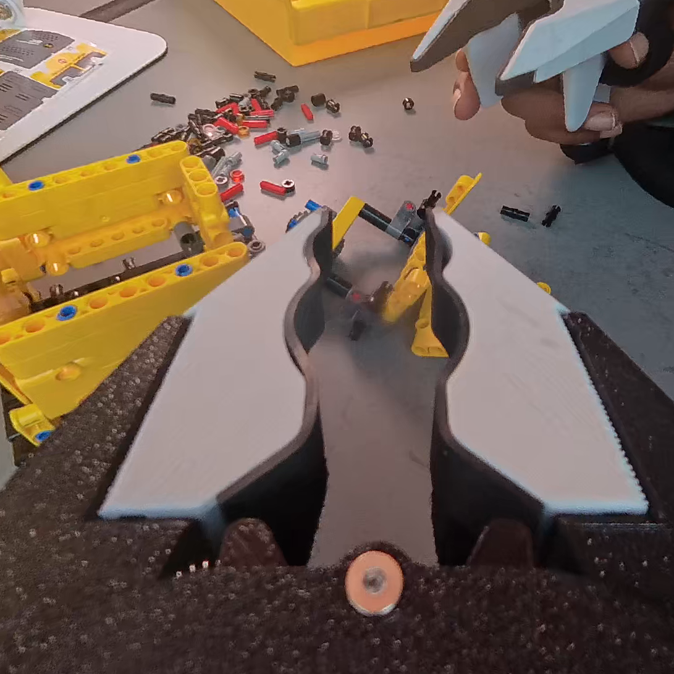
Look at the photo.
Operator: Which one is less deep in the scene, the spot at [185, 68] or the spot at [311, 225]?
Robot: the spot at [311, 225]
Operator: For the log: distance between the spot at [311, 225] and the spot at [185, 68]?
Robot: approximately 324 mm
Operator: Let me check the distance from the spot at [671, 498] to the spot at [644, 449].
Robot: approximately 7 mm
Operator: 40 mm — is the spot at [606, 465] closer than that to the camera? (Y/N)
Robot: N
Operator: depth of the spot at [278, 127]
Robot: approximately 324 mm
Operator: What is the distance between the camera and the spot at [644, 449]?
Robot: approximately 69 mm
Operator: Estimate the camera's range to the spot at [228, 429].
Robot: approximately 78 mm
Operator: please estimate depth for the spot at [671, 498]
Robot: approximately 64 mm
